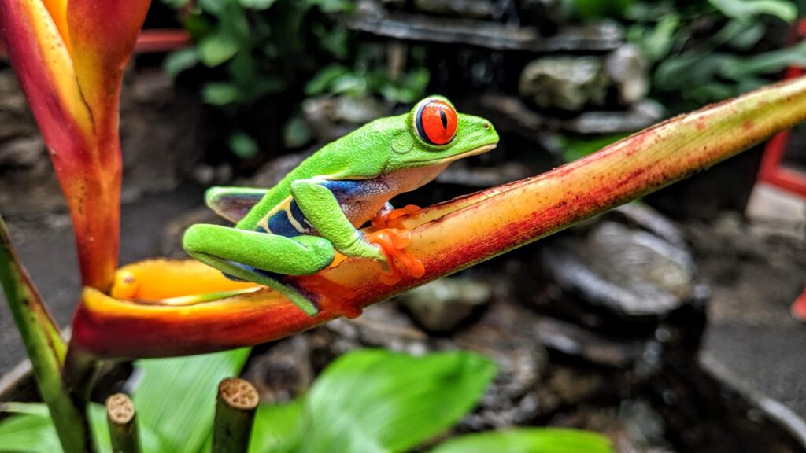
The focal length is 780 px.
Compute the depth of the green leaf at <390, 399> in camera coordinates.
Approx. 26.0 cm.
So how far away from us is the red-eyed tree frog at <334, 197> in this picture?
Approx. 15.7 cm.
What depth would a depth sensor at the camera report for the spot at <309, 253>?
Approx. 14.6 cm.
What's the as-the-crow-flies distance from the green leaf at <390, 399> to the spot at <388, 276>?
Approx. 13.2 cm.
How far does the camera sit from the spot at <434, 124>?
Approx. 15.3 cm.
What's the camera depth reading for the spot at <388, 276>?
Approx. 13.8 cm.
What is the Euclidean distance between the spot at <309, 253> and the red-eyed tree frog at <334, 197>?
Approx. 1.6 cm.
